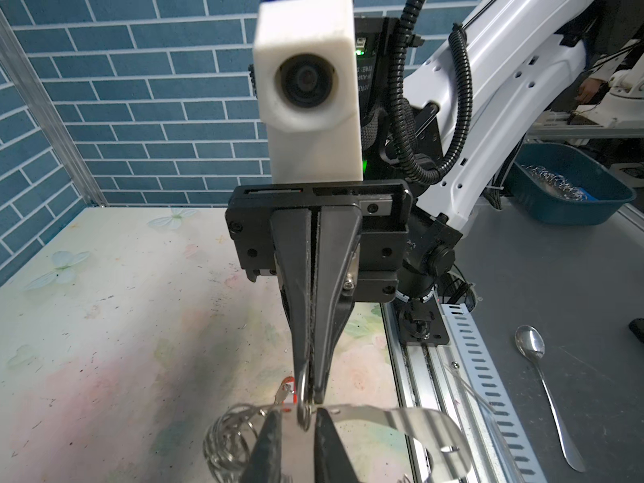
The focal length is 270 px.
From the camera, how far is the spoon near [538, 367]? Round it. The spoon near [538, 367] is at a depth of 39 centimeters.
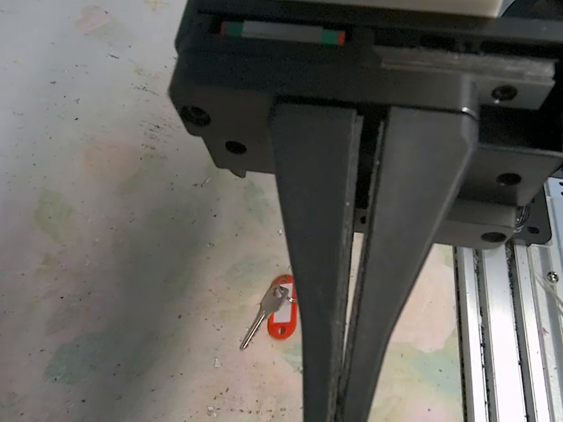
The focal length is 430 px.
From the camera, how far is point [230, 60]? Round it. Point [230, 60] is at a depth of 11 centimeters.
